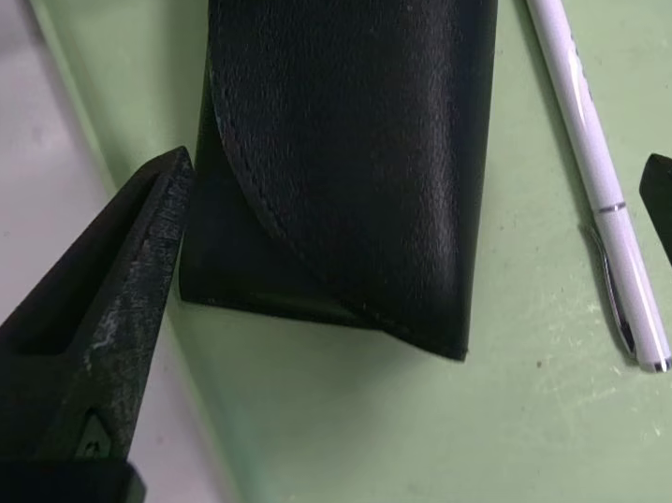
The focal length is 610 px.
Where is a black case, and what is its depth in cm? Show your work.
Position in the image: (351, 92)
Endpoints: (206, 79), (489, 106)
Size in the image = sqrt((489 - 206)^2 + (106 - 79)^2) = 284 px
Physical size ≈ 6.6 cm
Depth = focal length * physical size / size in the image = 610 * 6.6 / 284 = 14.2 cm
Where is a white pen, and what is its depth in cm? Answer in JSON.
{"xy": [585, 129], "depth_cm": 17.5}
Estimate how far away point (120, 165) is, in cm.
16.5
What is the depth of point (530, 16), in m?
0.182
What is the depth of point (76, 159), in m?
0.168
